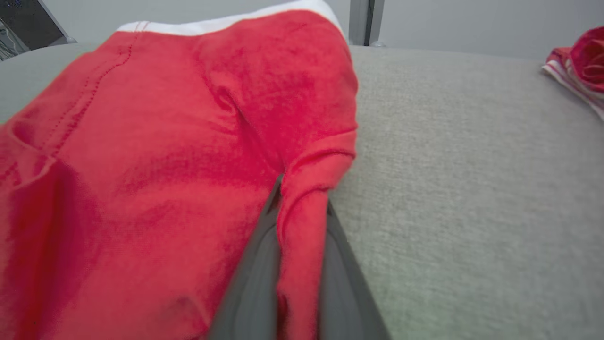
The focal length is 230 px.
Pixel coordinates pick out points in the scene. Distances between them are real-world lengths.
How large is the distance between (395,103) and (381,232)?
10.0 centimetres

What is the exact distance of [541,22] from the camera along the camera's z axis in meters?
0.38

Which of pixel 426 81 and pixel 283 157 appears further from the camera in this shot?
pixel 426 81

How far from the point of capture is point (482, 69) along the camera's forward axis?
0.20 metres

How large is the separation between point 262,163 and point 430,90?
0.456 ft

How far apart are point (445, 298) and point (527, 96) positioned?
17.1 cm

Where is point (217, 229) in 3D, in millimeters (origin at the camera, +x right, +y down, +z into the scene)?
(-35, 27, 99)

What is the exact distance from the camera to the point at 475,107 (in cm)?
15.6

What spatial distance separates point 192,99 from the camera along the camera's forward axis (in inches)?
5.24

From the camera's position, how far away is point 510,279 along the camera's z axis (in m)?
0.09

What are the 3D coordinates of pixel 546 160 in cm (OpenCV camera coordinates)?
(13.5, -0.3, 12.2)

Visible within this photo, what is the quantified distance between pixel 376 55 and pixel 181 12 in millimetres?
587

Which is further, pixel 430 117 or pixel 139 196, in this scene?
pixel 430 117

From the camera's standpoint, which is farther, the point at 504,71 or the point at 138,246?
the point at 504,71

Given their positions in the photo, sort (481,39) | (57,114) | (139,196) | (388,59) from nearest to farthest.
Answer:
1. (139,196)
2. (57,114)
3. (388,59)
4. (481,39)

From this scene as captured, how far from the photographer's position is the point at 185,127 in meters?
0.12

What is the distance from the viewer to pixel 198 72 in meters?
0.14

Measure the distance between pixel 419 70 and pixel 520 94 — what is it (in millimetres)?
75

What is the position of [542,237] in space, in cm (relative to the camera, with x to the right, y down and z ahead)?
(10.5, 3.1, 9.5)

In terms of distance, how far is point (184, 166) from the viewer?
116 mm

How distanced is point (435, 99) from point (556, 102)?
0.295 ft

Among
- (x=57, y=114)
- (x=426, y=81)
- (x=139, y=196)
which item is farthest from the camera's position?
(x=426, y=81)

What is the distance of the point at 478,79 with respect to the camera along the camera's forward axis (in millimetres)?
185
